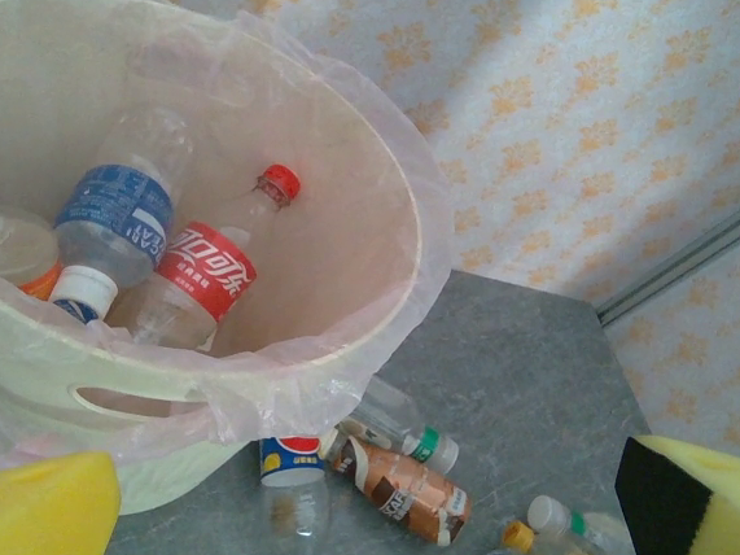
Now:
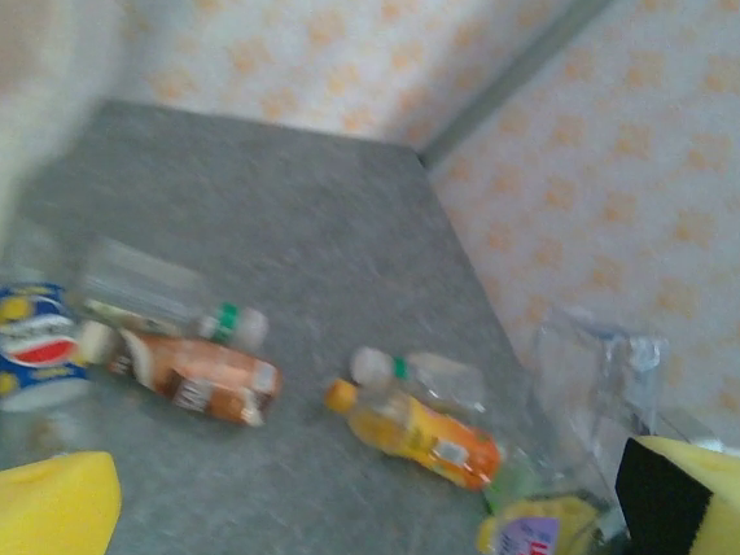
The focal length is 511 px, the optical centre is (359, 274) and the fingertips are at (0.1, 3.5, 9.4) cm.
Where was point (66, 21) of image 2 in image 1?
[425, 238]
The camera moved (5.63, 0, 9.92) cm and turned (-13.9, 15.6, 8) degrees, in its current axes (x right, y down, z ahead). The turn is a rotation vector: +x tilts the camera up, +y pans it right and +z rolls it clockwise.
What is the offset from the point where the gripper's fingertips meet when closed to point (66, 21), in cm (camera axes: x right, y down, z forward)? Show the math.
In image 1: (425, 238)
Lens distortion: small
With the camera's turn undone = (425, 238) rotated by (13.9, -15.6, -8) degrees = (269, 108)
Parallax in x = 269 − 66 = 203 px
Pixels from centre = 269 − 359 = -90 px
Depth = (focal length × move right − pixels from centre × move ahead) / parallax = (511 × 5.63 − (-90) × 9.92) / 203 = (2876.93 − (-892.8)) / 203 = 3769.73 / 203 = 18.6 cm
Right of the camera ≈ -10.8 cm
Down from the camera ≈ -9.3 cm
Offset = (right, down, depth) − fingertips = (-10.8, -9.3, 18.6) − (0.1, 3.5, 9.4) = (-10.9, -12.8, 9.2) cm
If I closed now, would that point be between the fingertips? no
